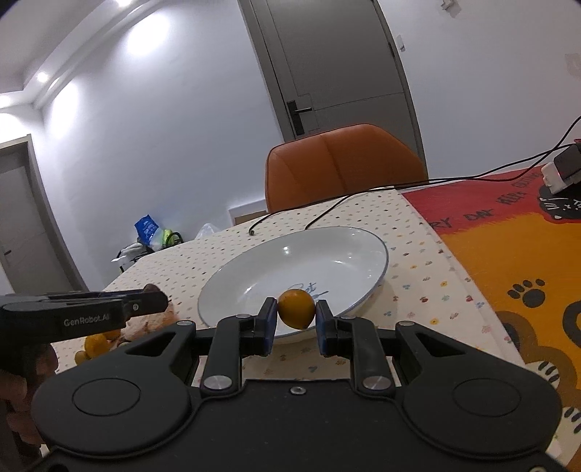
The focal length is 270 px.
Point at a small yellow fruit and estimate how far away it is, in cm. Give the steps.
Pixel: (295, 304)
Edge pixels: (296, 289), (296, 329)
Size in pixels = 329 − 289 = 40 px
Actual size ≈ 2.1 cm
Distance from the camera = focal length × actual size ÷ size in pixels = 270 × 2.1 ÷ 40 = 14.2 cm
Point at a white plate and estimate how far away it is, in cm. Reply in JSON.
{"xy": [340, 264], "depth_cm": 32.6}
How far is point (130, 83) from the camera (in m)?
1.59
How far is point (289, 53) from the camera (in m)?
1.48
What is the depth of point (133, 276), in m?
0.56
